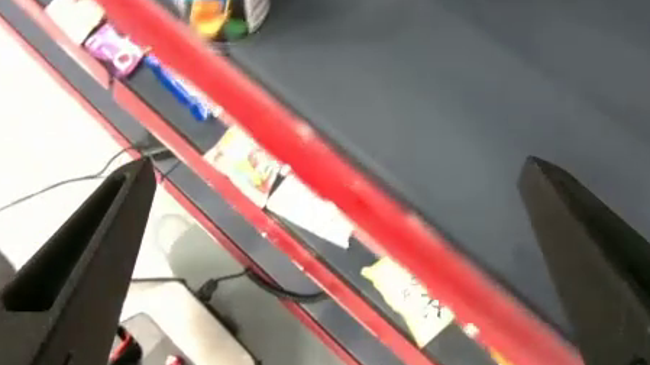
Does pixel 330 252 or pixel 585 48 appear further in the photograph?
pixel 330 252

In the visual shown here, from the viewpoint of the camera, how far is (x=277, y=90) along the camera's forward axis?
321mm

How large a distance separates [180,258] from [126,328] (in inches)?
10.37

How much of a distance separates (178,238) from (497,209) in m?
1.062

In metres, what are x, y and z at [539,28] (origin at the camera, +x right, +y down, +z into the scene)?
(0.152, -0.110, 0.349)

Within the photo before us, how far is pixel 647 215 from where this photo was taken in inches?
11.77

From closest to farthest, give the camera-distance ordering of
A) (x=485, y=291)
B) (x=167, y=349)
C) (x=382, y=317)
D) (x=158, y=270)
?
(x=485, y=291), (x=382, y=317), (x=167, y=349), (x=158, y=270)

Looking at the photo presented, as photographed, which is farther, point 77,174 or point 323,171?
point 77,174

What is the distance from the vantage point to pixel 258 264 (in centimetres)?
112.1

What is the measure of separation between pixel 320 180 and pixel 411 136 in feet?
0.219

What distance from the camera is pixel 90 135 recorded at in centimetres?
131.1

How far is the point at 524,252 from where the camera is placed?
286 mm

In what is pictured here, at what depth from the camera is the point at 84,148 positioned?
1.302 m

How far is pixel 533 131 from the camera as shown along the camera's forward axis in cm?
31.7

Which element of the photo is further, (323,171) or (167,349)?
(167,349)

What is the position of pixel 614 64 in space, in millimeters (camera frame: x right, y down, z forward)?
(199, -81, 339)

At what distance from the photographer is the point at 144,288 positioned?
0.983 meters

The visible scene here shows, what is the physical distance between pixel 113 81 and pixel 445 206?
72.4cm

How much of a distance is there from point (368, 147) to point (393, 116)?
0.094ft

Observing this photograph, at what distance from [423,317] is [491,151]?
1.350 ft

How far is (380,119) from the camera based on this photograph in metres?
0.316

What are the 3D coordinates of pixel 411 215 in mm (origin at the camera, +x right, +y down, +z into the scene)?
(52, 21, 293)

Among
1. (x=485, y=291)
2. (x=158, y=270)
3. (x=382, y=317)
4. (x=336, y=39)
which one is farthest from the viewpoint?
(x=158, y=270)
